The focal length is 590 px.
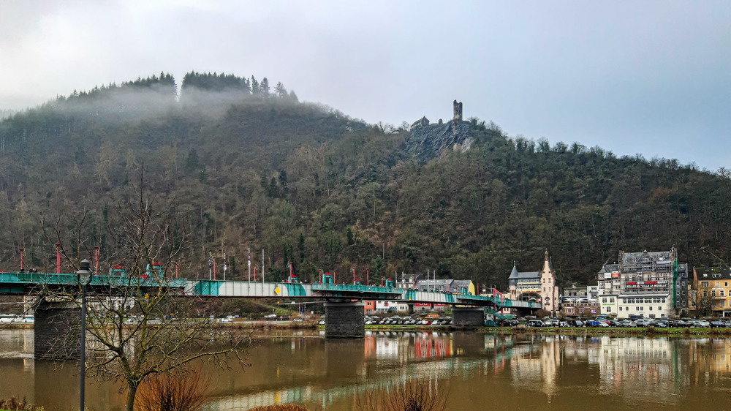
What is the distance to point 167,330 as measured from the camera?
81.8 ft

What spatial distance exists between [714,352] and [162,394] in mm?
60698

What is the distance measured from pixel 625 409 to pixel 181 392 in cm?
2400

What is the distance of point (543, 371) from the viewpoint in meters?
49.4

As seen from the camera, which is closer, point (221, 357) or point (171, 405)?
point (171, 405)

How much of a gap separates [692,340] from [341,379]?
56.0 metres

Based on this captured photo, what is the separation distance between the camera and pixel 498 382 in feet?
143

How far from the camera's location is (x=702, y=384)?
4191 centimetres

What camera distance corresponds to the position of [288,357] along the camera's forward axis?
6034 centimetres

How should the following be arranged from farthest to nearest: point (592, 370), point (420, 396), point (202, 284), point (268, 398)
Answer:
1. point (202, 284)
2. point (592, 370)
3. point (268, 398)
4. point (420, 396)

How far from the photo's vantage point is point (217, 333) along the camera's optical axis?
25.0 m

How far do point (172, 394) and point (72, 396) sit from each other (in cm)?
2040

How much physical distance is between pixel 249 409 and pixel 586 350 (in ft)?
166

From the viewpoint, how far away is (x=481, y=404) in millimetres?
34531

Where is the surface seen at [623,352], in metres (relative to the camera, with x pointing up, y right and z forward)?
(-15.89, 27.80, 63.66)

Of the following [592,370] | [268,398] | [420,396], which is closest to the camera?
[420,396]

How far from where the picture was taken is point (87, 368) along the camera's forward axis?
70.6 ft

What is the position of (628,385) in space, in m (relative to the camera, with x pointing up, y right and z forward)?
(-12.68, 18.57, 41.69)

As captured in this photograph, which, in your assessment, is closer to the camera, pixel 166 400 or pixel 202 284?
pixel 166 400

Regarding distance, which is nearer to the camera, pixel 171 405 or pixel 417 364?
pixel 171 405

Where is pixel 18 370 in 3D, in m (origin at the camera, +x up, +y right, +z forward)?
(-14.13, -29.74, 50.59)

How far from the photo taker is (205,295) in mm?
64125

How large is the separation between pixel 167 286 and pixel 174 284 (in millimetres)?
30386
